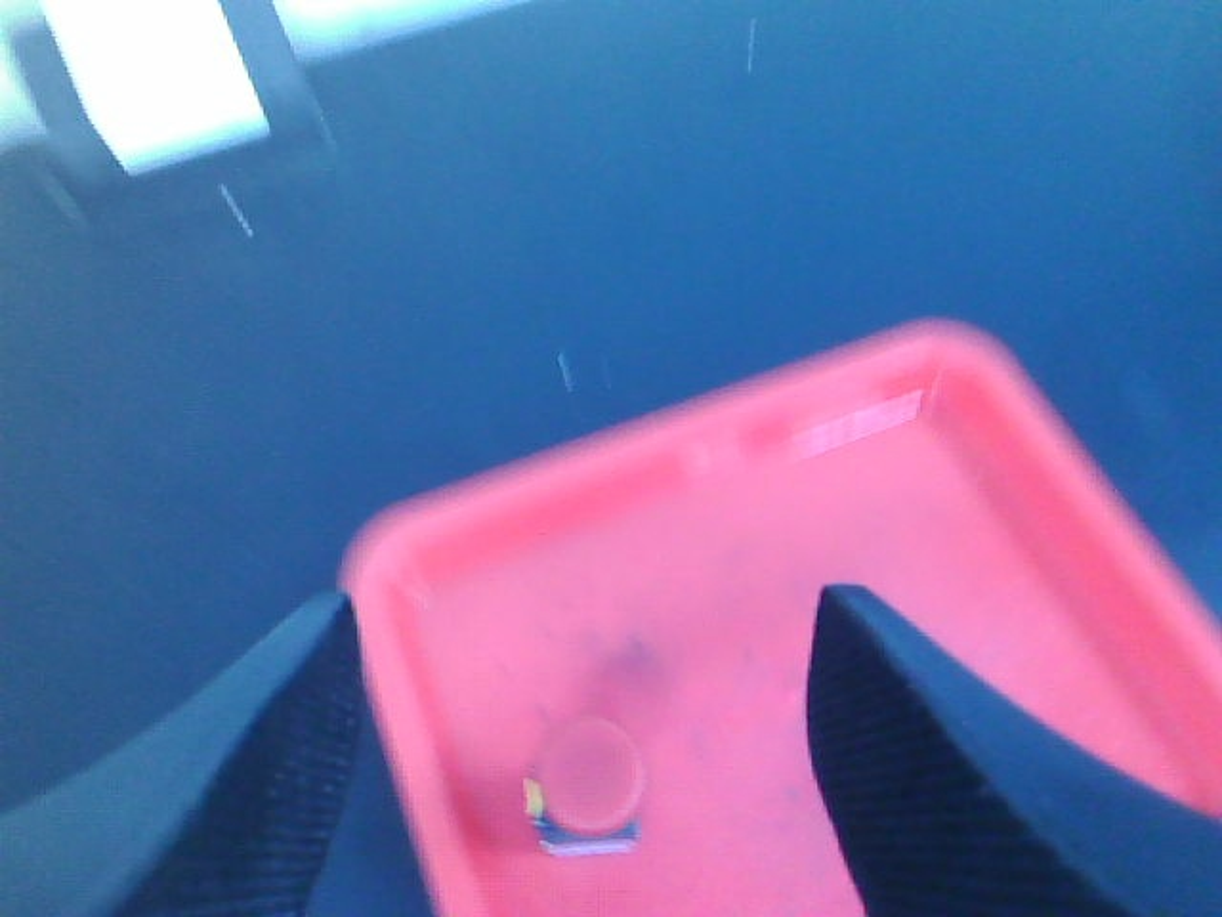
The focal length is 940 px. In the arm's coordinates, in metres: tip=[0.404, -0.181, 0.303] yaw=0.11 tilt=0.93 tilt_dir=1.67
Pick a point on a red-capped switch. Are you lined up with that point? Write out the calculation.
Red-capped switch: pixel (589, 784)
Spot straight below the gripper: (563, 887)
Gap right in the image ≈ 0.007 m
Gap up in the image ≈ 0.025 m
Image right, in the arm's axes = (cos(yaw), sin(yaw)) = (cos(0.11), sin(0.11)) = (0.994, 0.110)
Image up, in the arm's axes = (-sin(yaw), cos(yaw)) = (-0.110, 0.994)
Move = gap right × image right + gap up × image up = 0.007 × (0.994, 0.110) + 0.025 × (-0.110, 0.994) = (0.004, 0.026) m
Goal = tip + move = (0.404, -0.181) + (0.004, 0.026) = (0.408, -0.155) m
Length of the move = √(0.004² + 0.026²) = 0.026 m
Lined up (within 0.02 m)? 0.026 ≥ 0.02, so no
